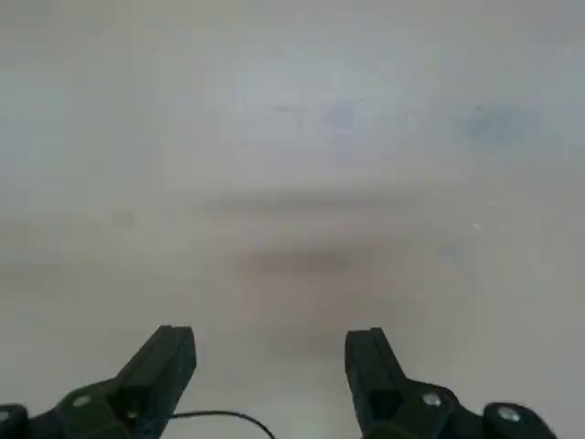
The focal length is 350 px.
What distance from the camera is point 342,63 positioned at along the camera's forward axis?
477 mm

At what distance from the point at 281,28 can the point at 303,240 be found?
0.294m

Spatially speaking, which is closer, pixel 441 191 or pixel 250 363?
pixel 441 191

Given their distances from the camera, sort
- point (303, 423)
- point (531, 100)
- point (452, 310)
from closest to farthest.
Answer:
point (531, 100) → point (452, 310) → point (303, 423)

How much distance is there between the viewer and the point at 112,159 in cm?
51.6

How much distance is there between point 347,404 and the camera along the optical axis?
0.607m

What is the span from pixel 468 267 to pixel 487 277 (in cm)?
3.6

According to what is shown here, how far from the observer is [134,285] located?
0.563m

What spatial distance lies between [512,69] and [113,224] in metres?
0.612

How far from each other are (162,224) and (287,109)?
25.4 centimetres

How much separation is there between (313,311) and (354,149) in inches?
10.20

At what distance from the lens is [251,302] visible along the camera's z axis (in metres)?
0.564

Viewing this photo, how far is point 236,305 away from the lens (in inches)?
22.28

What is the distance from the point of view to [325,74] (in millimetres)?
480

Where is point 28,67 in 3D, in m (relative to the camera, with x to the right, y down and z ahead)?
(-0.371, -0.217, 0.489)

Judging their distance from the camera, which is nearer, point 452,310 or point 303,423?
point 452,310

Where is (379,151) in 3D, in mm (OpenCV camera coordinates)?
(120, -102, 503)

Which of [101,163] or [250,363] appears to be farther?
[250,363]

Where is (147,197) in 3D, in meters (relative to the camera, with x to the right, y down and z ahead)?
(-0.221, -0.039, 0.528)

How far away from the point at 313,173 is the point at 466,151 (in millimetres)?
219

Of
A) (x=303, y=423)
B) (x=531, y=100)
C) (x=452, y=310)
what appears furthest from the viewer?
(x=303, y=423)

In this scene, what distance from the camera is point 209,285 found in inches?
22.02

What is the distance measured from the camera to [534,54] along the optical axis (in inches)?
18.40
